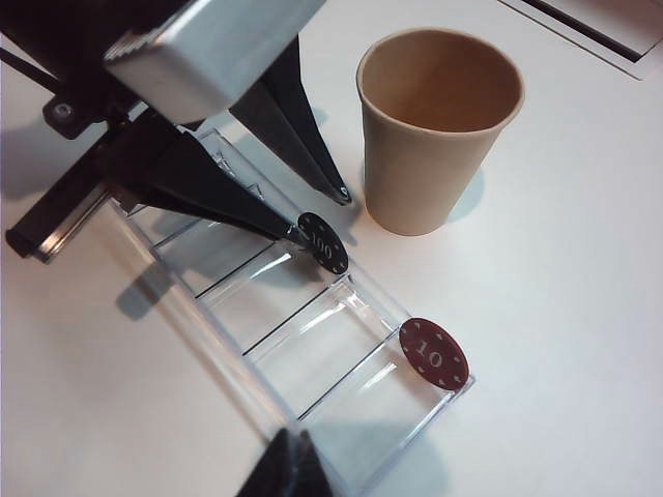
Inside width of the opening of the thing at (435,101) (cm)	7
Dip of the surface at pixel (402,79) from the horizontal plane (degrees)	84
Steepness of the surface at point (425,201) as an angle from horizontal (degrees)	85
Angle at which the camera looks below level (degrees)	59
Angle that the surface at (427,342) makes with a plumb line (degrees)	12
